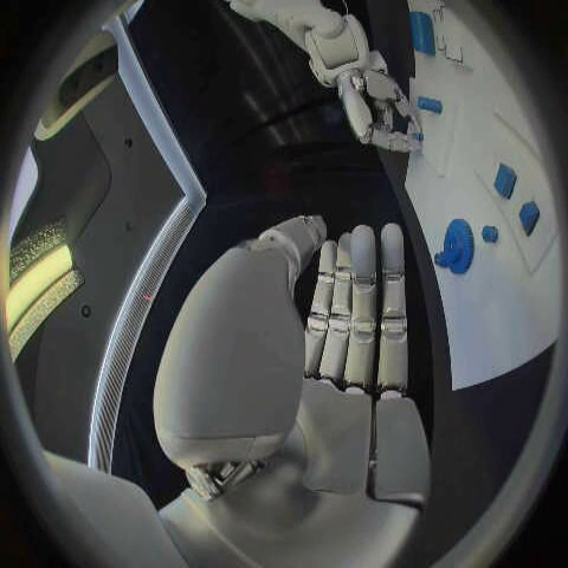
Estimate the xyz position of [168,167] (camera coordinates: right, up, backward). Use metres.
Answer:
(-1.150, 0.917, -1.160)

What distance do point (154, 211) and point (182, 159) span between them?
1.758 feet

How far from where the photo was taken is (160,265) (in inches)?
45.83

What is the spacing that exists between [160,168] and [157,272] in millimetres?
809

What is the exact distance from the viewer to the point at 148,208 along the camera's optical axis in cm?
107.1

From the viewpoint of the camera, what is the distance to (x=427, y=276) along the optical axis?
0.792ft

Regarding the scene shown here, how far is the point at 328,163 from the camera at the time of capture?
3.400 ft

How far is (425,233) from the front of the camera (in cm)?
24.3

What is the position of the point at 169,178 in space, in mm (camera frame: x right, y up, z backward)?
(-1141, 835, -1197)

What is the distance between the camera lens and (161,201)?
1.171 meters

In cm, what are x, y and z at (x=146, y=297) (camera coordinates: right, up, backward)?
(-118.4, -9.6, -104.6)

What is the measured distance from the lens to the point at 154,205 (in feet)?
3.657

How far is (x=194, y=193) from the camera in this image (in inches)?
56.99

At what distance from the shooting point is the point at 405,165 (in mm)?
301
